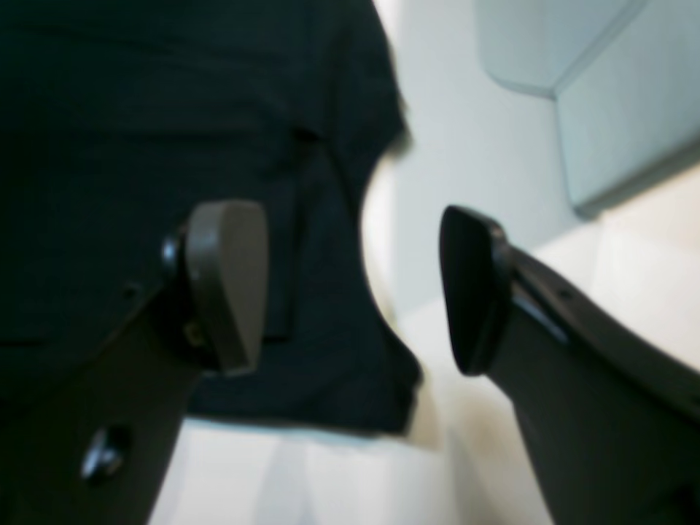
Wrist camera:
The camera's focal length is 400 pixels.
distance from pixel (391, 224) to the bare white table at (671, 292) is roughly 19.8 cm
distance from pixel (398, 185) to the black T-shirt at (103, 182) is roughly 16.7 cm
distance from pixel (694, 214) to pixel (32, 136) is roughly 43.7 cm
